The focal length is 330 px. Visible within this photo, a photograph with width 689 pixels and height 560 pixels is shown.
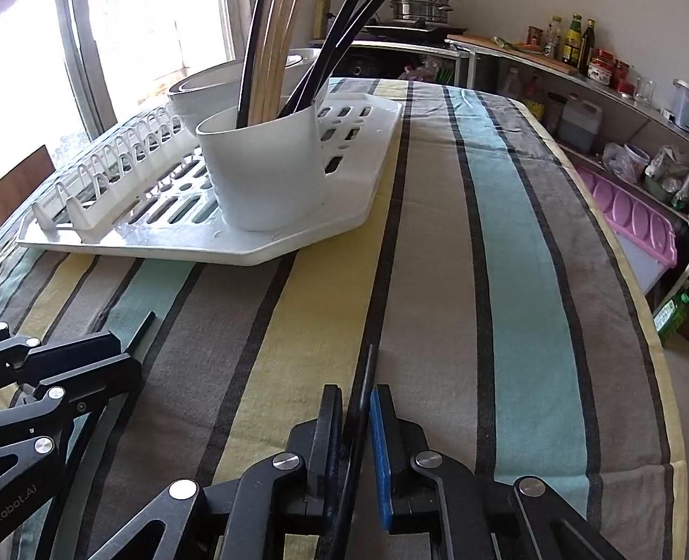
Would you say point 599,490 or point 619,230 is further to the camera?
point 619,230

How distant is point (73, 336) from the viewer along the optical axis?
15.3 cm

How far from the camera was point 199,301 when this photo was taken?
0.543ft

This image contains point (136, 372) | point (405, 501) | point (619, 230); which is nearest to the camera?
point (405, 501)

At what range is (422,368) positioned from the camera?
134mm

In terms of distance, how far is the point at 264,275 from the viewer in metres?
0.18

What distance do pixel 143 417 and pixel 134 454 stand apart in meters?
0.02

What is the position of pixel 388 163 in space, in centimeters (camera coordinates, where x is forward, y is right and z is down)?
(25.6, 3.5, -9.4)

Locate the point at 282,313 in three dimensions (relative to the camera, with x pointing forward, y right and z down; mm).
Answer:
(158, -30, 16)

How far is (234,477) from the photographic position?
0.10 m

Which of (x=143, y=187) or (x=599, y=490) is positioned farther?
(x=143, y=187)

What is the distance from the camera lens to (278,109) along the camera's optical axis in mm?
181

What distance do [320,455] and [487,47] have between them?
1219 millimetres

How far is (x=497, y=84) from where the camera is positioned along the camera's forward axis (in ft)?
3.75

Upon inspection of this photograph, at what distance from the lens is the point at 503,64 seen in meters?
1.07

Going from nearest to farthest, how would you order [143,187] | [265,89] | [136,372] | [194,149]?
[136,372] → [265,89] → [143,187] → [194,149]

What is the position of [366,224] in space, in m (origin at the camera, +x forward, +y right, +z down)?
(0.202, 0.013, -0.034)

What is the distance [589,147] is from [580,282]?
4.342 feet

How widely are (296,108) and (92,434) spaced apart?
193 mm

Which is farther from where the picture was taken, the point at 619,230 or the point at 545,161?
the point at 619,230

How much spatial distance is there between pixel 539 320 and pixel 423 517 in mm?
123

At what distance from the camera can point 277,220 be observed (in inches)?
7.03

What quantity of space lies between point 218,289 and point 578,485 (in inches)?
7.69
